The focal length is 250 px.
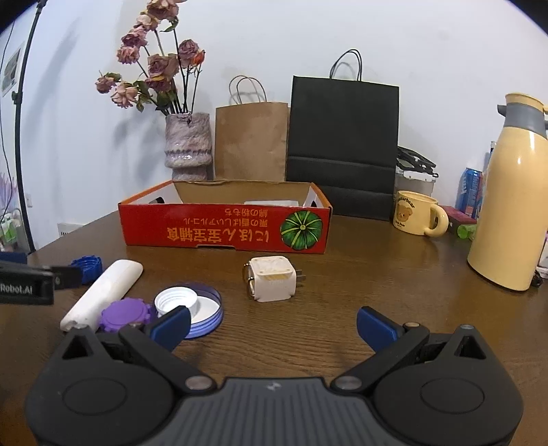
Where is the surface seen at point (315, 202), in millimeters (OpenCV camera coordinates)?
(74, -82, 452)

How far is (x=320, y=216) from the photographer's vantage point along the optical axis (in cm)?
34.5

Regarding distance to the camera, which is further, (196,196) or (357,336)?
(196,196)

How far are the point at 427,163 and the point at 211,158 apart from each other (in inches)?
22.17

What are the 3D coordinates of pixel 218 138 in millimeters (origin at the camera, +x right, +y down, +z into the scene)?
(-155, -298, 642)

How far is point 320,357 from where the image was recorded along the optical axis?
0.189m

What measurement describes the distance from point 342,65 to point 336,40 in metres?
0.083

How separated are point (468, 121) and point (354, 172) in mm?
424

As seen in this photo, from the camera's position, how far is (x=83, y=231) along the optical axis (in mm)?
430

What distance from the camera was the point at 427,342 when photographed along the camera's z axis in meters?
0.077

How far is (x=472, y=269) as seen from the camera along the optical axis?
1.108 ft

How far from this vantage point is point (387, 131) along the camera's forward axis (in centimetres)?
48.8

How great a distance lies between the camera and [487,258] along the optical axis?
0.978 ft

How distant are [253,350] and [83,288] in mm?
233

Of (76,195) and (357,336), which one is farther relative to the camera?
(76,195)

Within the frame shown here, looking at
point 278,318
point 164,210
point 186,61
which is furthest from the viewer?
point 186,61

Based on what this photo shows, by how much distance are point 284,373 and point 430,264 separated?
30.9 centimetres

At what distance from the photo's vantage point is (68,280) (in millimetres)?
152

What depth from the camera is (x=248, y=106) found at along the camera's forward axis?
1.922 ft

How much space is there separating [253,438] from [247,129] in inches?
26.08

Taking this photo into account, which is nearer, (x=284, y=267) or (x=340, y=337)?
(x=340, y=337)

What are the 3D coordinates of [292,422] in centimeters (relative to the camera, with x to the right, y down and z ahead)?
(0.4, 3.5, 4.3)

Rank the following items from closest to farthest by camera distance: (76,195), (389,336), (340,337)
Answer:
(389,336), (340,337), (76,195)
